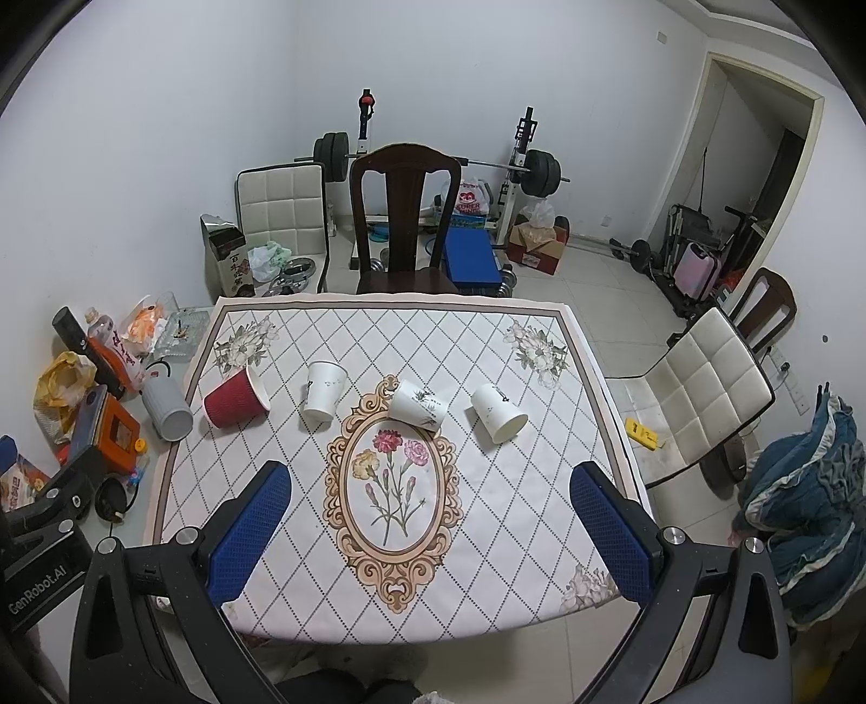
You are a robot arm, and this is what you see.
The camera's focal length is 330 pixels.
Q: Suppose a person claims the white chair at pixel (x=704, y=385) is closer to the lens than the plain white cup at pixel (x=498, y=414). Is that person right or wrong?
A: wrong
Q: If this image had been mistakenly mirrored left-to-right, on which side of the dark wooden chair at pixel (x=404, y=217) would the grey ribbed cup at pixel (x=166, y=406) appear, left or right?
A: right
Q: If you ran a tape measure from the lens to each object, which of the grey ribbed cup at pixel (x=166, y=406) or the white chair at pixel (x=704, y=385) would give the larger reading?
A: the white chair
Q: If the plain white cup at pixel (x=498, y=414) drifted to the left in the image, would it gain clearance from the red ribbed cup at pixel (x=236, y=404)?
A: no
Q: Counting sideways only, which of the plain white cup at pixel (x=498, y=414) or the grey ribbed cup at pixel (x=166, y=406) sits farther from the right side of the frame?
A: the grey ribbed cup
Q: Horizontally in the camera view, the space between the dark wooden chair at pixel (x=404, y=217) and the white chair at pixel (x=704, y=385) lies on which side of the dark wooden chair at pixel (x=404, y=217), left or right?
A: right
